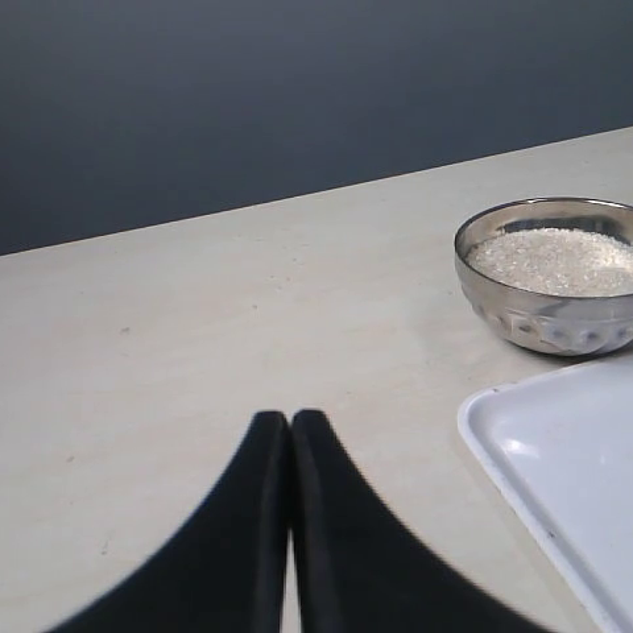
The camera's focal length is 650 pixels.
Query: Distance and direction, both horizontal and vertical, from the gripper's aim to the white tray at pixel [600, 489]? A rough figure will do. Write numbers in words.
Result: Right by one hundred sixty-two millimetres / down by one hundred forty-three millimetres
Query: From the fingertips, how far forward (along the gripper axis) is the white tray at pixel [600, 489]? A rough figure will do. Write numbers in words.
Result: One hundred seventy-eight millimetres
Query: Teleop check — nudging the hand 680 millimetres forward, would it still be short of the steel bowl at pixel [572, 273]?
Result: No
